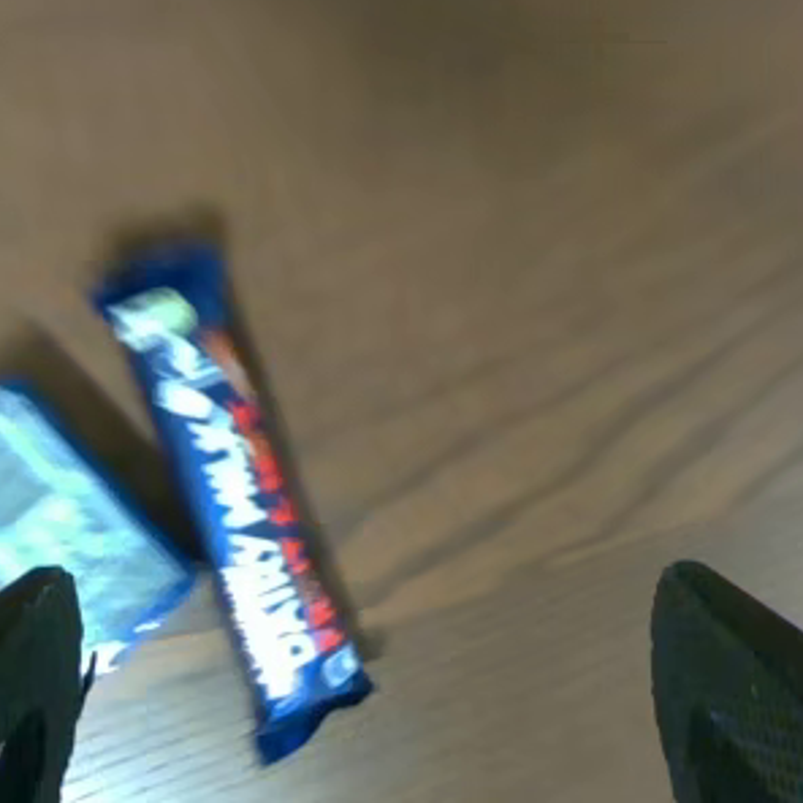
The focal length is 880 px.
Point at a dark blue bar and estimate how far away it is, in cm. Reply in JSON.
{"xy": [229, 492], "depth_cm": 25.3}
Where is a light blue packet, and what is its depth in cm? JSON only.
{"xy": [25, 503], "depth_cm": 24.4}
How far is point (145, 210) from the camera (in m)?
0.27
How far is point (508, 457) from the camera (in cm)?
28.6
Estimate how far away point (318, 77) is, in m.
0.28
